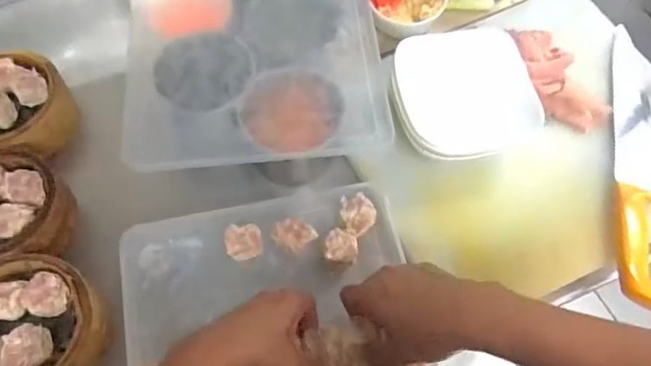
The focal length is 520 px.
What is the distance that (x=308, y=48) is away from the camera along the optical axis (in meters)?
0.617

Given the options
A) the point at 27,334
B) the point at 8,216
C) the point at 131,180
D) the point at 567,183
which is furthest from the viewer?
the point at 131,180

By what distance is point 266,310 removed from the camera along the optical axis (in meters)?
0.451

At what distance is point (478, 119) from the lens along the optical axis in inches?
24.46

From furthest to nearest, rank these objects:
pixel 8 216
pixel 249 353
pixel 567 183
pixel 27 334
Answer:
pixel 567 183
pixel 8 216
pixel 27 334
pixel 249 353

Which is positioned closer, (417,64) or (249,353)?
(249,353)

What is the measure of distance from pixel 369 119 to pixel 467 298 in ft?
0.761

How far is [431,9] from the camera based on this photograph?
2.306 feet

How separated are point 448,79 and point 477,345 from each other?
1.037 ft

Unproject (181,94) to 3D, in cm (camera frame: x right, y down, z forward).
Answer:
(-16.6, -10.1, 58.9)

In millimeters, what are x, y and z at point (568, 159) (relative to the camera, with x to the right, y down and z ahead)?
(276, -27, 624)

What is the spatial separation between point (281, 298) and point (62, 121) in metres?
0.383

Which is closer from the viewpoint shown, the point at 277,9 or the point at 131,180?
the point at 277,9

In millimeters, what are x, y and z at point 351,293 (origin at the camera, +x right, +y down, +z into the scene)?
(23, 105, 504)

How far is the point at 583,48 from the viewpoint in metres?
0.688

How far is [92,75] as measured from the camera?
692 millimetres

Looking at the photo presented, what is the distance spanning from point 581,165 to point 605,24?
0.751 ft

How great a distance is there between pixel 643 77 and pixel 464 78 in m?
0.262

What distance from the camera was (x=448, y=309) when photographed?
425 millimetres

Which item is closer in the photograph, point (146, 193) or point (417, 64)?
point (417, 64)

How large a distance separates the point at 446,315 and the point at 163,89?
389 millimetres

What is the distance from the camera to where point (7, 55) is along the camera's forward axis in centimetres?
62.2

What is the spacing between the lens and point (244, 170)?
770 mm
